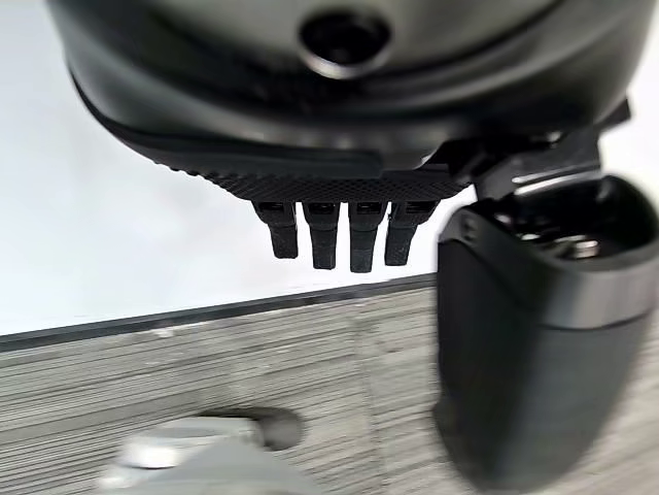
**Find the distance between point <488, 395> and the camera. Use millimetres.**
77 mm

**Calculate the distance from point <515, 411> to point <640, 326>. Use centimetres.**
3.2 cm

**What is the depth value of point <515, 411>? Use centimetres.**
7.2 cm

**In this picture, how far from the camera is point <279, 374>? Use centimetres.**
54.9 cm

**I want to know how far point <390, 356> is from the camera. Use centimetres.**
60.4 cm

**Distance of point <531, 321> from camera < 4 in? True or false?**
true

